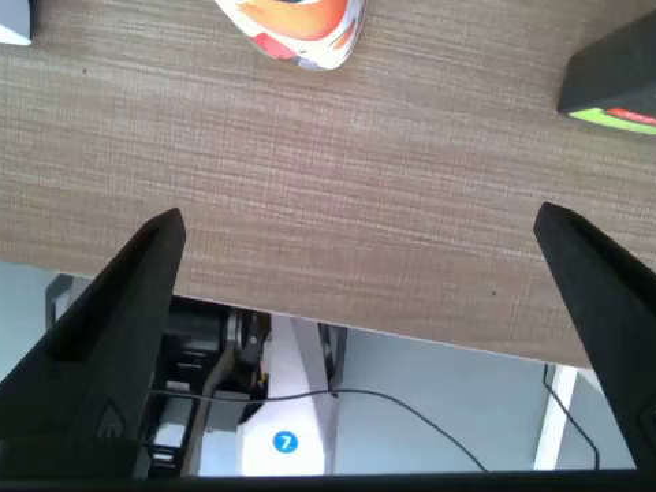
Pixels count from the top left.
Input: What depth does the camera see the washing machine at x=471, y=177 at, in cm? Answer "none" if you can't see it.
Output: none
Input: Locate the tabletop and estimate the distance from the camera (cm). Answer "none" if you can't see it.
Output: x=336, y=178, 27 centimeters
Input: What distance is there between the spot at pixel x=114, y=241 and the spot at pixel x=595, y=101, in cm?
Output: 28 centimeters
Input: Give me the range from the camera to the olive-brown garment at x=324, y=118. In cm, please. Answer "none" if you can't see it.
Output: none
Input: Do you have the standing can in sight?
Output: no
